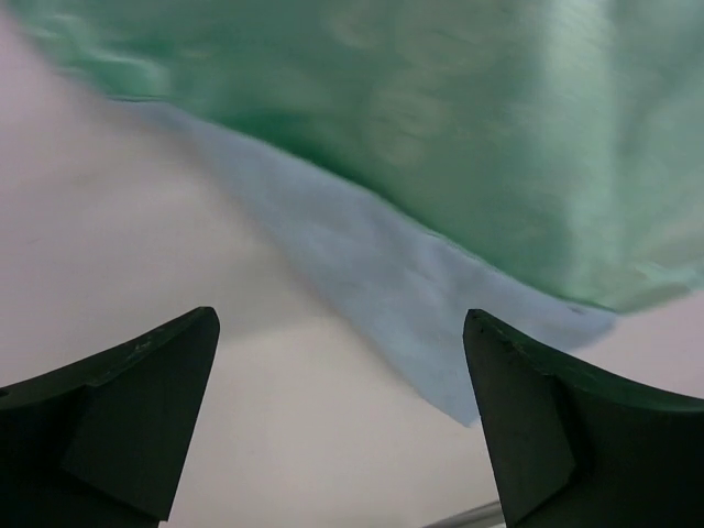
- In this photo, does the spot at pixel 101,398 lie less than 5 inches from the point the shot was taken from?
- Yes.
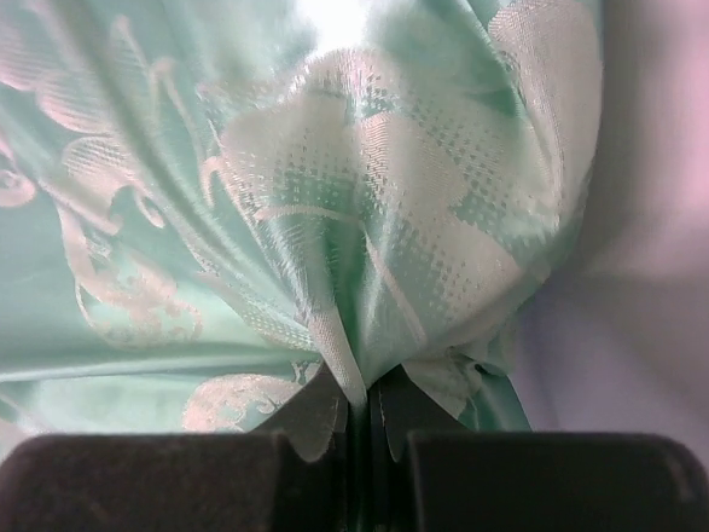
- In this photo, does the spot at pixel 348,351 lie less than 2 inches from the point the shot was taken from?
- No.
